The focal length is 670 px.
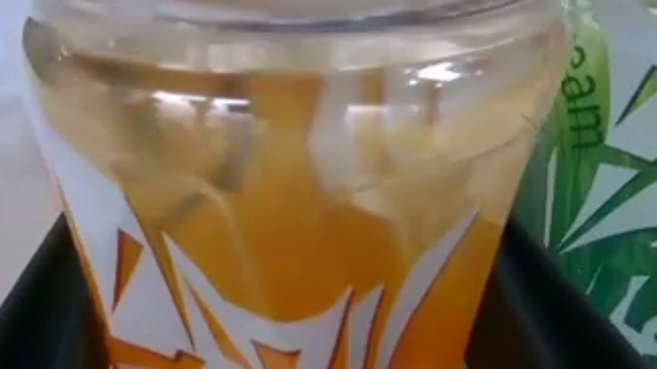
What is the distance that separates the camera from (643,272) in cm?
15.2

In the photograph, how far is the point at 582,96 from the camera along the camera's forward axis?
141 mm

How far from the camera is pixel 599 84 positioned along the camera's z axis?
0.138 metres

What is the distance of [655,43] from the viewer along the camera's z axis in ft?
0.420

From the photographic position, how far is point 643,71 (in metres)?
0.131

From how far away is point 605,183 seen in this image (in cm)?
14.6

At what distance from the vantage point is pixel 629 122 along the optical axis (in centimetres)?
13.7

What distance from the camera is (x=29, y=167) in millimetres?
187

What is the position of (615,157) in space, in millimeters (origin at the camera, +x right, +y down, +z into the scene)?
(56, -5, 142)

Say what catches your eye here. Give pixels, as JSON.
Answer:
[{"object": "orange-label bottle", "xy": [288, 240]}]
